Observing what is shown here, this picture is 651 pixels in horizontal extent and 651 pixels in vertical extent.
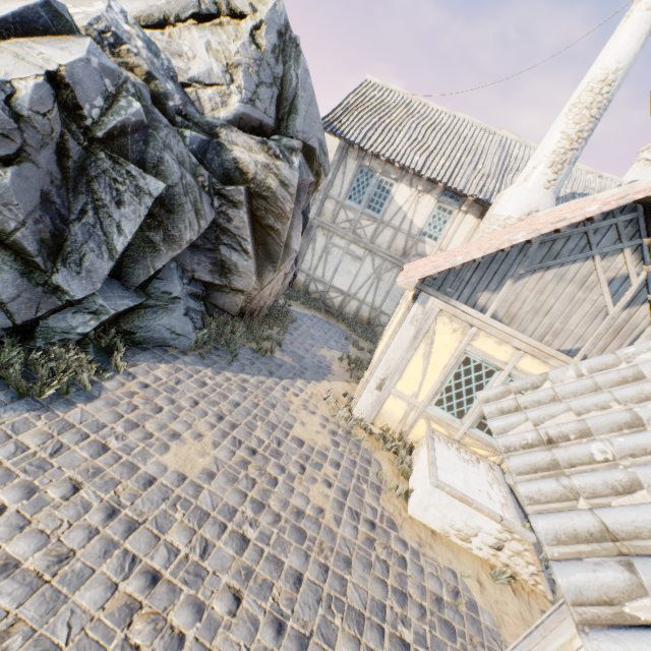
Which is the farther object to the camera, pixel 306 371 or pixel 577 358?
pixel 306 371

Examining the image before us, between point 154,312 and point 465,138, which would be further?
point 465,138

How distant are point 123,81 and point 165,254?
2832 mm

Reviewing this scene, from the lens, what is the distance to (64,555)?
288 centimetres

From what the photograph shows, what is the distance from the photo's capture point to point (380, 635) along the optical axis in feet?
11.2

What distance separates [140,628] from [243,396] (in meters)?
3.49

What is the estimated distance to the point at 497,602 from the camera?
14.4 feet

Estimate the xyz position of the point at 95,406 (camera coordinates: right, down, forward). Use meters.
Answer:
(-3.10, 1.09, 4.39)

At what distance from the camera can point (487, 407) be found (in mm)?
1916

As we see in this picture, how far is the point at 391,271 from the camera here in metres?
12.2

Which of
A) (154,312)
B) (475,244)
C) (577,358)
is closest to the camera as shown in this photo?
(577,358)

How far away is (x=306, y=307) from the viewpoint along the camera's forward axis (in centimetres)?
1236

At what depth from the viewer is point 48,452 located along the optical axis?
11.8ft

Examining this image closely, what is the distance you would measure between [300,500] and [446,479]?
7.52ft

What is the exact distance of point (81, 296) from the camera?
496cm

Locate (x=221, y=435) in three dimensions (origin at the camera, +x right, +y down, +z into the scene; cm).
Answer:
(-157, 166, 489)

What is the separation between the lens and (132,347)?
5.83 meters

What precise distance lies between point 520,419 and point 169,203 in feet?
21.1

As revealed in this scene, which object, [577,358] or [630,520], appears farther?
[577,358]

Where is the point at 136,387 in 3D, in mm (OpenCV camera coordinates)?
(-2912, 950, 5023)

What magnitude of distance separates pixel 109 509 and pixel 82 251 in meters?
3.75

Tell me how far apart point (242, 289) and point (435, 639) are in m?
6.92

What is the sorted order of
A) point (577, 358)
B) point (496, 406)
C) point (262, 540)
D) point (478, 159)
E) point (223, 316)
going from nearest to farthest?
point (496, 406) → point (262, 540) → point (577, 358) → point (223, 316) → point (478, 159)
